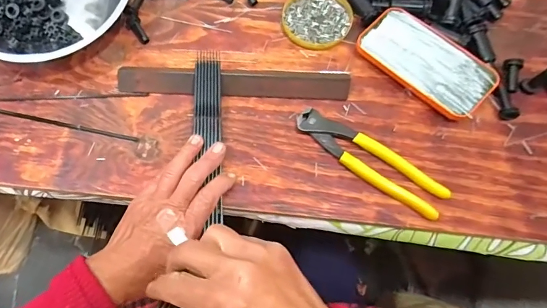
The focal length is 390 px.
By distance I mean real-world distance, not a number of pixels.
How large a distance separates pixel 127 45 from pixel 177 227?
245mm

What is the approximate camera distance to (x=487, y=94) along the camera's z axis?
471 millimetres

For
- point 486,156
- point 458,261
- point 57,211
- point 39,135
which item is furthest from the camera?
point 458,261

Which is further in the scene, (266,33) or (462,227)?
(266,33)

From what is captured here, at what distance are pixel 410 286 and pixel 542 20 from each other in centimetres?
81.0

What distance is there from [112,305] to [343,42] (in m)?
0.387

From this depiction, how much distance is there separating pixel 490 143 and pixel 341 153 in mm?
161

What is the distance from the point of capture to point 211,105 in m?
0.435

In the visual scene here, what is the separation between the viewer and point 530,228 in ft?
1.457

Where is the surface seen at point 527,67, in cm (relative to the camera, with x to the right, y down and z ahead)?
(28.8, -10.2, 51.1)

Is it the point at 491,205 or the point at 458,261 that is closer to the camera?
the point at 491,205

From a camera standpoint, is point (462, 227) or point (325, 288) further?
point (325, 288)

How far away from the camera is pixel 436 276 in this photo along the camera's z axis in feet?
3.950

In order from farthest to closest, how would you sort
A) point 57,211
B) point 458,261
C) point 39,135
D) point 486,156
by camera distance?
point 458,261 → point 57,211 → point 486,156 → point 39,135

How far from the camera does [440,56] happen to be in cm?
47.8

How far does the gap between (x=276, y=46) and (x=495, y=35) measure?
0.264 meters

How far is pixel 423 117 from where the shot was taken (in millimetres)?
472

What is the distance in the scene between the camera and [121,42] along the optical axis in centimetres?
46.4

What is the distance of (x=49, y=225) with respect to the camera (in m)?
1.036

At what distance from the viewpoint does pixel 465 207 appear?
0.444m

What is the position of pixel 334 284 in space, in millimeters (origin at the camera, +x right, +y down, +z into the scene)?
(146, 333, 1074)

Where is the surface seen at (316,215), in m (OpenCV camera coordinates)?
(0.041, 0.063, 0.427)

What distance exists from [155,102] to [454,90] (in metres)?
0.333
